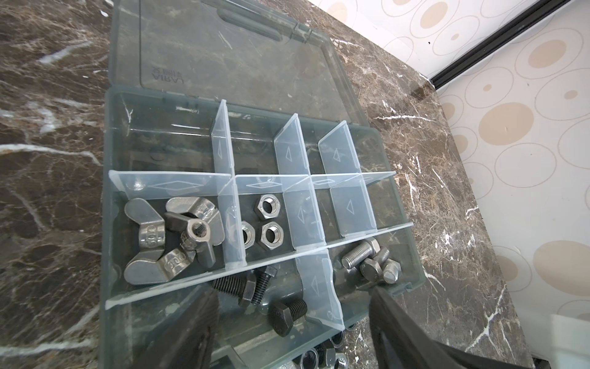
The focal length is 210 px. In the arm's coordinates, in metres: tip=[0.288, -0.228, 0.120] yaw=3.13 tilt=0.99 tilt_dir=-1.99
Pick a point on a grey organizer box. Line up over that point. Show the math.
Grey organizer box: at (185, 145)
Where the gripper would land: (231, 294)
Gap right in the image ≈ -0.054 m
Gap up in the image ≈ 0.122 m
Image right, in the arm's axes = (cos(yaw), sin(yaw)) = (cos(3.13), sin(3.13)) = (-1.000, 0.012)
Image up, in the arm's axes = (-sin(yaw), cos(yaw)) = (-0.012, -1.000)
Move = gap right · image right + gap up · image up = -0.054 · (-1.000, 0.012) + 0.122 · (-0.012, -1.000) = (0.053, -0.123) m
Target = tip + move = (0.288, -0.228) + (0.053, -0.123) = (0.341, -0.351) m
Length of the move = √(0.053² + (-0.123)²) = 0.134 m
Lined up to begin with (within 0.02 m)? 0.134 ≥ 0.02, so no
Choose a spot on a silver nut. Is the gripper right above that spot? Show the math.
Silver nut: at (267, 209)
Where the gripper would land: (231, 294)
Gap right in the image ≈ 0.034 m
Gap up in the image ≈ 0.074 m
Image right, in the arm's axes = (cos(yaw), sin(yaw)) = (cos(3.13), sin(3.13)) = (-1.000, 0.012)
Image up, in the arm's axes = (-sin(yaw), cos(yaw)) = (-0.012, -1.000)
Move = gap right · image right + gap up · image up = 0.034 · (-1.000, 0.012) + 0.074 · (-0.012, -1.000) = (-0.035, -0.074) m
Target = tip + move = (0.288, -0.228) + (-0.035, -0.074) = (0.253, -0.302) m
Length of the move = √((-0.035)² + (-0.074)²) = 0.082 m
Lined up (within 0.02 m)? 0.082 ≥ 0.02, so no
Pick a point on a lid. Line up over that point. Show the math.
Lid: at (210, 49)
Where the gripper would land: (231, 294)
Gap right in the image ≈ -0.051 m
Gap up in the image ≈ 0.250 m
Image right, in the arm's axes = (cos(yaw), sin(yaw)) = (cos(3.13), sin(3.13)) = (-1.000, 0.012)
Image up, in the arm's axes = (-sin(yaw), cos(yaw)) = (-0.012, -1.000)
Move = gap right · image right + gap up · image up = -0.051 · (-1.000, 0.012) + 0.250 · (-0.012, -1.000) = (0.048, -0.251) m
Target = tip + move = (0.288, -0.228) + (0.048, -0.251) = (0.336, -0.479) m
Length of the move = √(0.048² + (-0.251)²) = 0.256 m
Lined up to begin with (within 0.02 m)? 0.256 ≥ 0.02, so no
